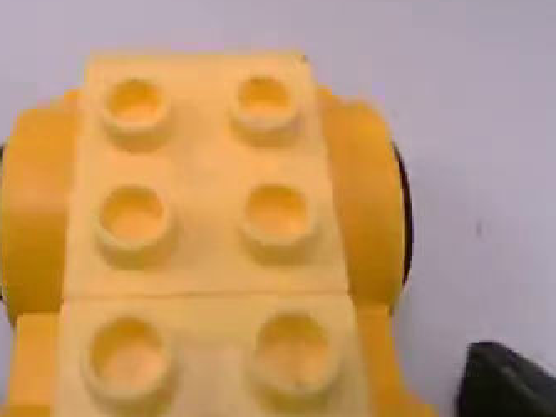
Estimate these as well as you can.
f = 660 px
how much to move the arm left or right and up or down so it lines up with the car near x=206, y=238
I need it in centimeters. Roughly is fine. Number only. Positive means right and down. (+0, -3)
